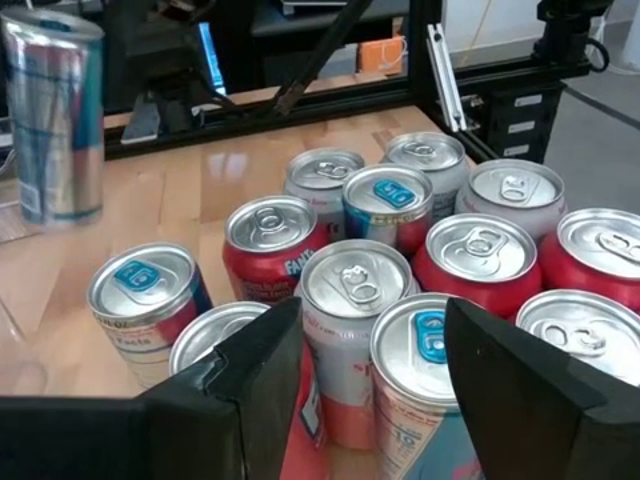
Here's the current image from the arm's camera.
The z-distance from the camera to the spot at (103, 54) is 0.269 metres.
The distance between the lens and the spot at (172, 38) is 0.537 metres.
The spot at (498, 344) appears at a camera distance of 0.076 metres.
The estimated depth of the spot at (395, 308) from the camera is 0.179 metres.
